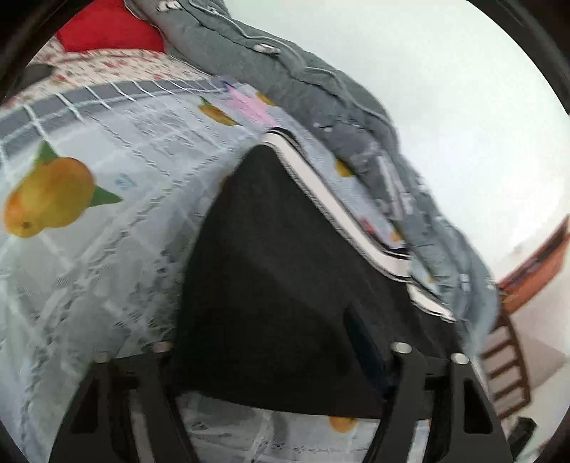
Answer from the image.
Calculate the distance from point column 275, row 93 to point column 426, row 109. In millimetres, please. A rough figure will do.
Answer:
618
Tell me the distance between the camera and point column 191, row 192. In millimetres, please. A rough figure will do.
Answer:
126
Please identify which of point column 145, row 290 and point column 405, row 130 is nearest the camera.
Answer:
point column 145, row 290
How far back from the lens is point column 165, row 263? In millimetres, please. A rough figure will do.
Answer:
88
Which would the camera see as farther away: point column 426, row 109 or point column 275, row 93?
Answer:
point column 426, row 109
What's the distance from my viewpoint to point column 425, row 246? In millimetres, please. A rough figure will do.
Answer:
562
